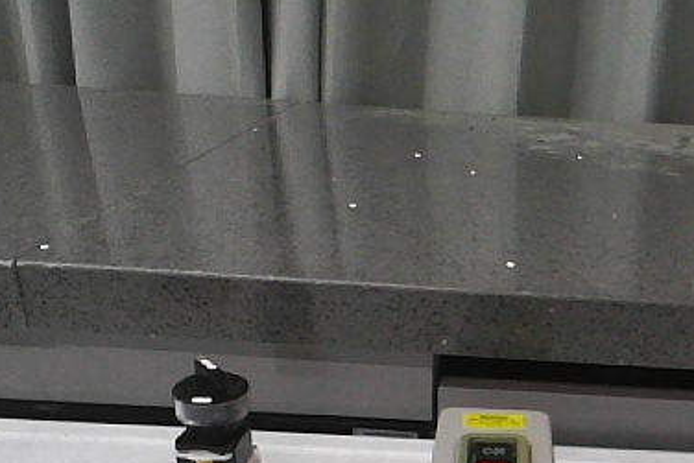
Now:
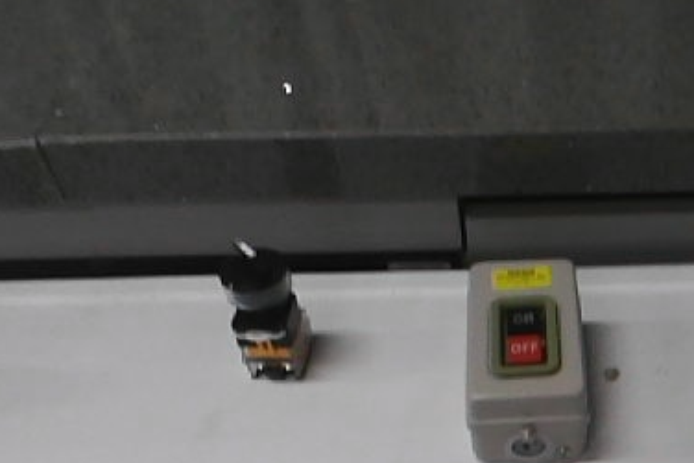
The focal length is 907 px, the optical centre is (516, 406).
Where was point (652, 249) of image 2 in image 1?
[628, 437]
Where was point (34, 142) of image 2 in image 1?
[11, 263]
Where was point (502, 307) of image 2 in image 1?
[472, 440]
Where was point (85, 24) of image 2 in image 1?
[92, 199]
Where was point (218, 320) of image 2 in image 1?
[161, 462]
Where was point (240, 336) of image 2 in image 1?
[182, 455]
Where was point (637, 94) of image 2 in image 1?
[618, 278]
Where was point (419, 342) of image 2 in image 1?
out of view
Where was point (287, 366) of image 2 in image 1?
out of view
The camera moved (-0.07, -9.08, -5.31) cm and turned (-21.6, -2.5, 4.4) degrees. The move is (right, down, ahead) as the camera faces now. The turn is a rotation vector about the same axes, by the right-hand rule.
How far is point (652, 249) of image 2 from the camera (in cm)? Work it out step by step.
Same point in image 1: (628, 437)
Lens distortion: small
Corrected for the turn = (628, 437) rotated by (21.6, 2.5, -4.4) degrees = (666, 70)
Parallax in y = 70 - 249 = -179 px
Pixels from centre = 70 - 406 = -336 px
Depth = (focal length × move down - pixels from centre × move ahead) / parallax = (907 × (-9.08) - (-336) × (-5.31)) / (-179) = (-8235.56 - 1784.16) / (-179) = -10019.72 / (-179) = 56.0 cm
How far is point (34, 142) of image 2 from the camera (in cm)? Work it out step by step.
Same point in image 1: (11, 263)
Lens distortion: small
Corrected for the turn = (11, 263) rotated by (21.6, 2.5, -4.4) degrees = (-26, -74)
Parallax in y = -74 - 142 = -216 px
Pixels from centre = -74 - 406 = -480 px
Depth = (focal length × move down - pixels from centre × move ahead) / parallax = (907 × (-9.08) - (-480) × (-5.31)) / (-216) = (-8235.56 - 2548.8) / (-216) = -10784.36 / (-216) = 49.9 cm
